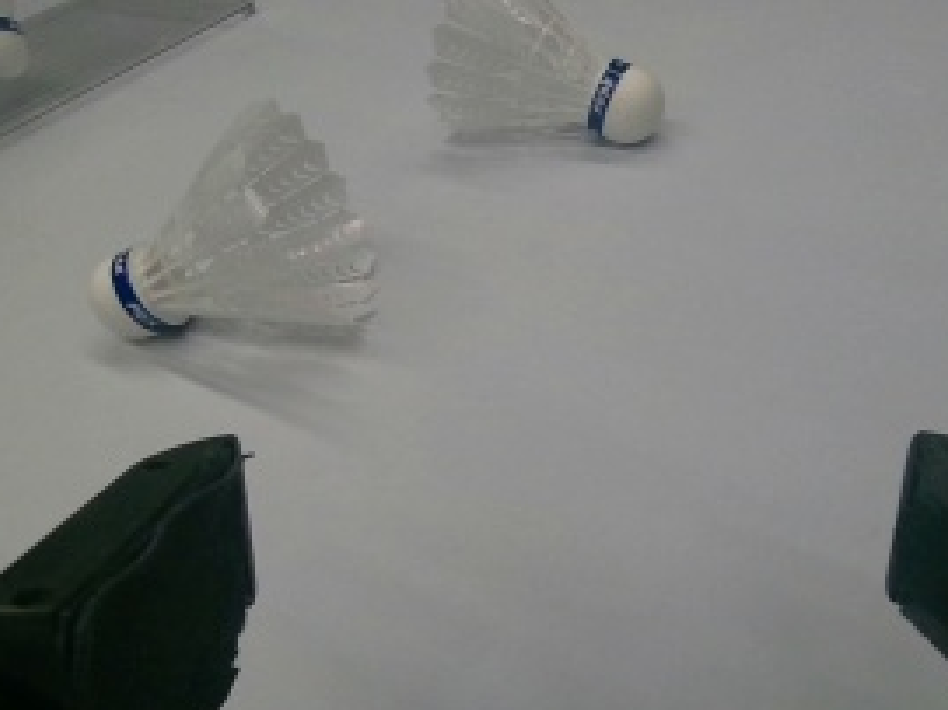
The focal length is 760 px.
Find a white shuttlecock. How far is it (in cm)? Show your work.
Location: (519, 78)
Edge pixels: (432, 64), (648, 75)
Size in the image = sqrt((648 - 432)**2 + (75 - 64)**2) = 216 px
Actual size ~ 7.7 cm
Distance from the camera = focal length * actual size / size in the image = 760 * 7.7 / 216 = 27.1 cm
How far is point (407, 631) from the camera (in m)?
0.154
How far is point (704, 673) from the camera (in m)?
0.141
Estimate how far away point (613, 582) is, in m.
0.156
